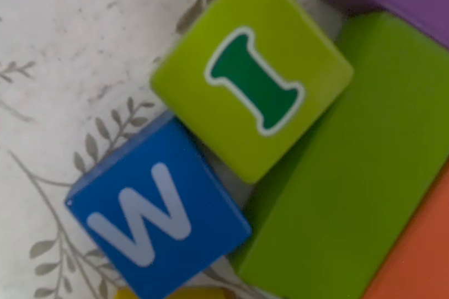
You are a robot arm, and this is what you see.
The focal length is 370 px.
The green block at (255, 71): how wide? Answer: 28 millimeters
